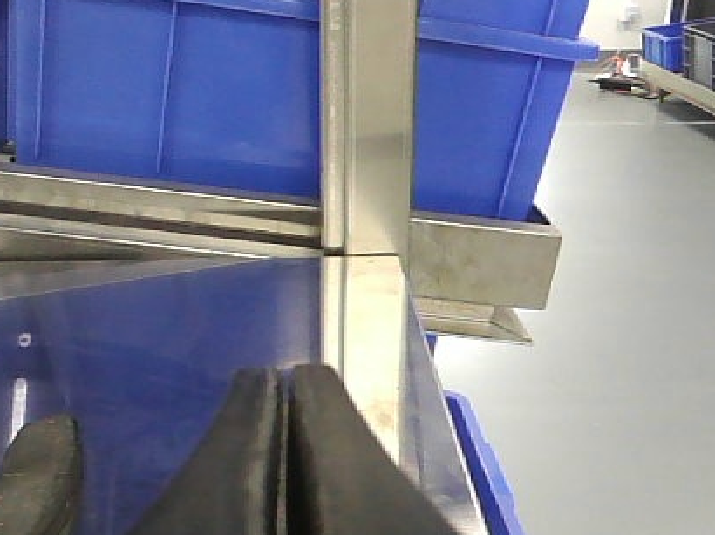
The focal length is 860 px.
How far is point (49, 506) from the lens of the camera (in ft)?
1.131

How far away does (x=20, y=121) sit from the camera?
2.209ft

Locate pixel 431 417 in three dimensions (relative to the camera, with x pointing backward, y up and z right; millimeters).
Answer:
(-432, -73, 36)

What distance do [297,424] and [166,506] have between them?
0.022 m

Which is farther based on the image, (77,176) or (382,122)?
(77,176)

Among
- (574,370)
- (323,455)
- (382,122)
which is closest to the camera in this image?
(323,455)

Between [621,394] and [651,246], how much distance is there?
0.977 meters

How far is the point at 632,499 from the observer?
6.072ft

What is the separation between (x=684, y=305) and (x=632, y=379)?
49.5 cm

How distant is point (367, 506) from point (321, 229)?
0.565 metres

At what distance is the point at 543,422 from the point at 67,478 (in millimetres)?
1818

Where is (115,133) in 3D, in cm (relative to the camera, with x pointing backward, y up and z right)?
(-68.6, 10.9, -19.7)

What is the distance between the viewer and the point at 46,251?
24.95 inches

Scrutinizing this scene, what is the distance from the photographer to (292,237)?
26.91 inches

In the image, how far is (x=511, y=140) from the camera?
0.740 meters

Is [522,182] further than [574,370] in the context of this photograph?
No

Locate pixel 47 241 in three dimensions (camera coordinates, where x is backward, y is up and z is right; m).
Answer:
(-0.631, 0.019, -0.231)

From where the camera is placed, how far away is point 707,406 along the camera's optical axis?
85.65 inches

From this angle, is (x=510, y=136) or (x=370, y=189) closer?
(x=370, y=189)

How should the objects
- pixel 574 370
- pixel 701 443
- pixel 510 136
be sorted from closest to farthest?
1. pixel 510 136
2. pixel 701 443
3. pixel 574 370

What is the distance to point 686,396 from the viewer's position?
2.208 m

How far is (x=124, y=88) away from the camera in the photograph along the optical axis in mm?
672

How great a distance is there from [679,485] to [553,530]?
33.3 centimetres
